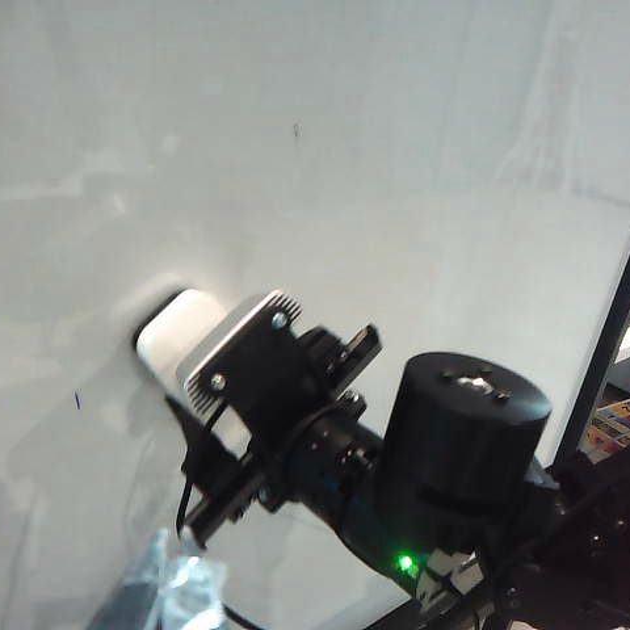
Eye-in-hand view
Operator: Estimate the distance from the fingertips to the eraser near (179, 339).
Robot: The separation between the fingertips and the eraser near (179, 339) measures 289 mm.
